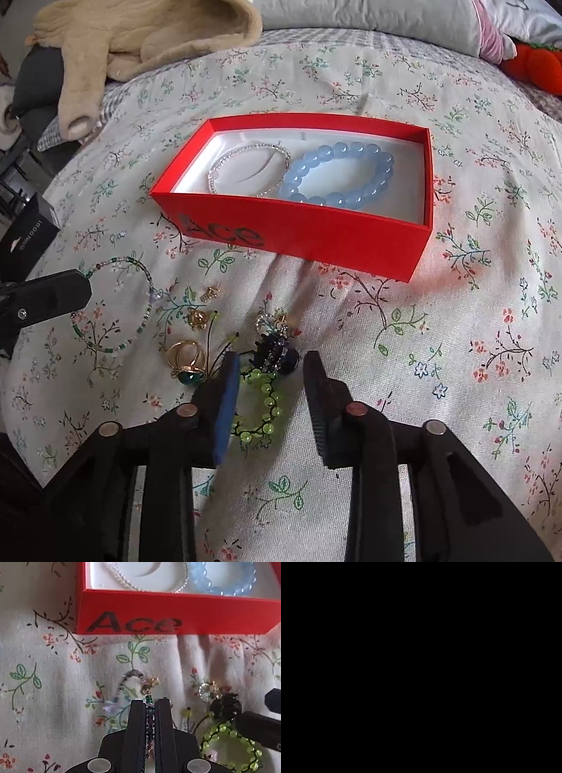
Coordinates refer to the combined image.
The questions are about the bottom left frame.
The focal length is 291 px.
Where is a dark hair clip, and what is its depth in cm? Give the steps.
Pixel: (226, 704)
Edge pixels: (213, 714), (239, 700)
Size in pixels = √((239 − 213)² + (714 − 700)²) = 30 px
Real size ≈ 2.3 cm
Distance = focal length × real size / size in pixels = 291 × 2.3 / 30 = 22.3 cm
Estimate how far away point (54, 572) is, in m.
0.228
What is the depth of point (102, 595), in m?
0.175
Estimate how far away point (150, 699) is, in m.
0.206
